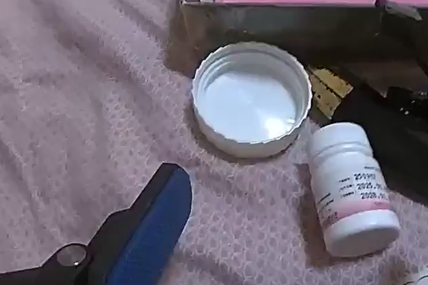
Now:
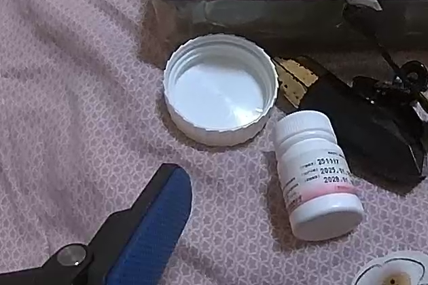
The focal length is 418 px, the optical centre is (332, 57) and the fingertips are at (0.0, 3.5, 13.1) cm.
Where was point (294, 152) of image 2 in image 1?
[329, 166]
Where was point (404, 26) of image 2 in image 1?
out of view
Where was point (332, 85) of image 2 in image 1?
[367, 95]
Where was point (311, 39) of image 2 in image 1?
[345, 47]
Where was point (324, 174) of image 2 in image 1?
[361, 190]
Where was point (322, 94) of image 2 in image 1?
[357, 105]
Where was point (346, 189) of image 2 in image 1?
[383, 205]
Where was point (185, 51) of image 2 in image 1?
[215, 59]
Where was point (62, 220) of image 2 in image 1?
[85, 231]
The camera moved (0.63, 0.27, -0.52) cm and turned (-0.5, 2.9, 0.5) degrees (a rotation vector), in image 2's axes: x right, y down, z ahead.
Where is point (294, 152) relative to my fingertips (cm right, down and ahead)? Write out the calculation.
In image 1: (329, 166)
Lens distortion: too large to triangulate
Depth by eye ≈ 15.4 cm
Right of the camera = (x − centre x) × depth / focal length = (294 − 332) × 15.4 / 418 = -1.4 cm
Down from the camera = (y − centre y) × depth / focal length = (152 − 57) × 15.4 / 418 = 3.5 cm
Offset = (right, down, depth) − fingertips = (-1.4, 3.5, 15.4) − (0.0, 3.5, 13.1) = (-1.4, 0.0, 2.3) cm
Would the fingertips close on that exact spot? no
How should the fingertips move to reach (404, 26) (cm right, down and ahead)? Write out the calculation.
In image 1: out of view, so can't triangulate
Depth by eye ≈ 20.0 cm
Right of the camera = (x − centre x) × depth / focal length = (404 − 332) × 20.0 / 418 = 3.4 cm
Down from the camera = (y − centre y) × depth / focal length = (26 − 57) × 20.0 / 418 = -1.5 cm
Offset = (right, down, depth) − fingertips = (3.4, -1.5, 20.0) − (0.0, 3.5, 13.1) = (3.4, -5.0, 6.9) cm
Would the fingertips close on that exact spot? no
